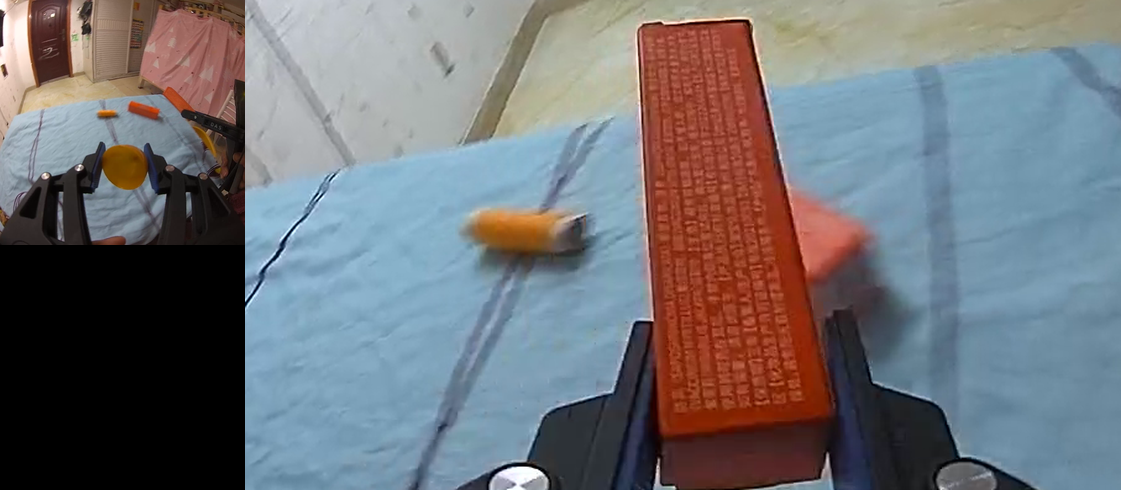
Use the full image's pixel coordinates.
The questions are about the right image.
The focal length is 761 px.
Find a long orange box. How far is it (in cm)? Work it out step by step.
Location: (724, 231)
Endpoints: (647, 260), (801, 250)
Apparent size = √((801 − 647)² + (260 − 250)²) = 154 px
Real size ≈ 2.4 cm
Distance from the camera = focal length × real size ÷ apparent size = 761 × 2.4 ÷ 154 = 11.9 cm
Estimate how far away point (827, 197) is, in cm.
26.6
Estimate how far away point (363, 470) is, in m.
0.232
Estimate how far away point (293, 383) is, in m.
0.286
